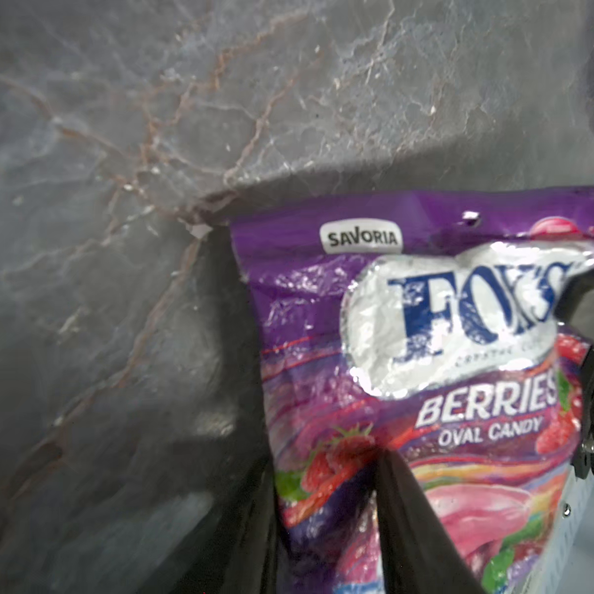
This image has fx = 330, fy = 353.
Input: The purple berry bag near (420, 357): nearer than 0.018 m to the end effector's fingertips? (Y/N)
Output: N
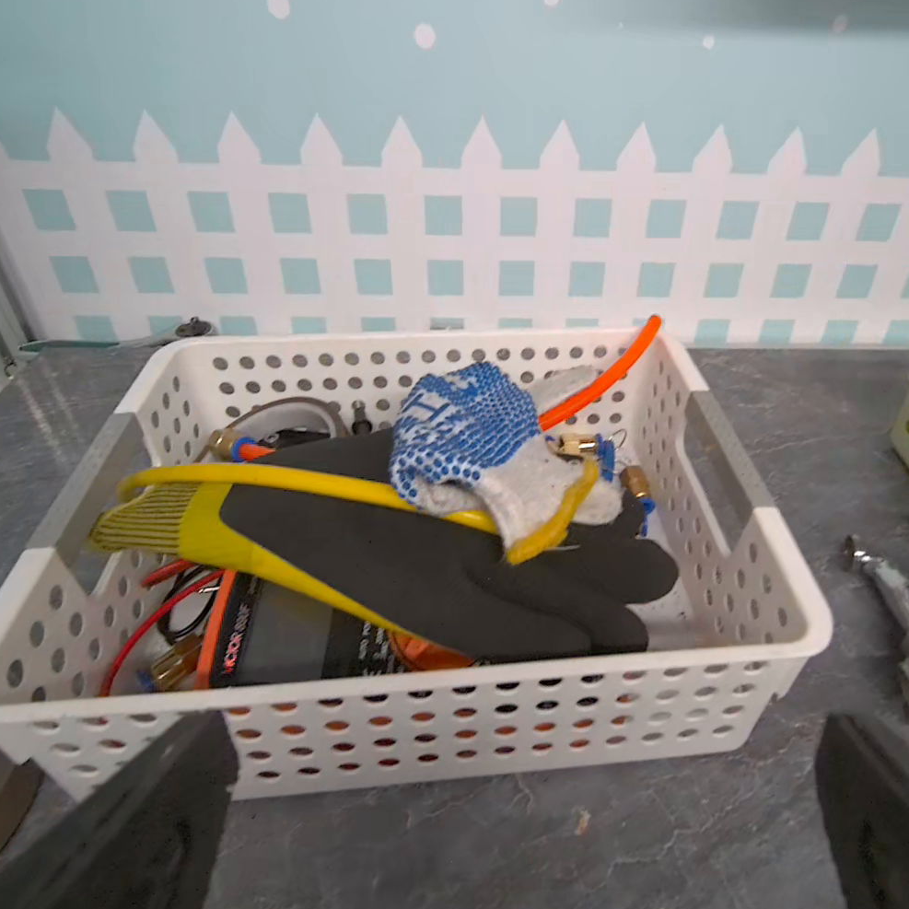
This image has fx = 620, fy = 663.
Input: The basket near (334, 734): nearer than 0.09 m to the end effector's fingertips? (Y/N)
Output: N
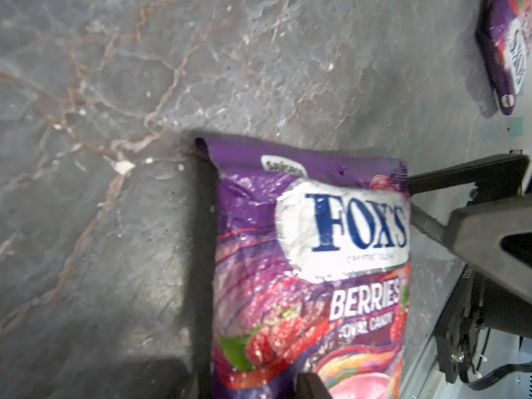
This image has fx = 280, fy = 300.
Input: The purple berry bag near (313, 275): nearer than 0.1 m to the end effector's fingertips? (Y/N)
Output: Y
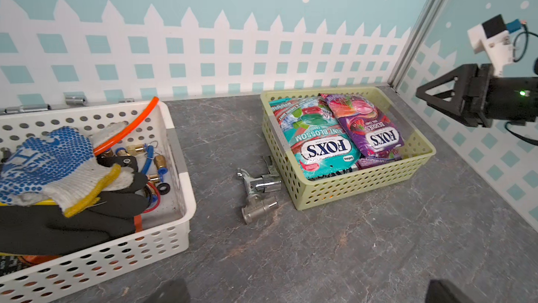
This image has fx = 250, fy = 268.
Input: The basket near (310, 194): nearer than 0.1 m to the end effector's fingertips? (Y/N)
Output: N
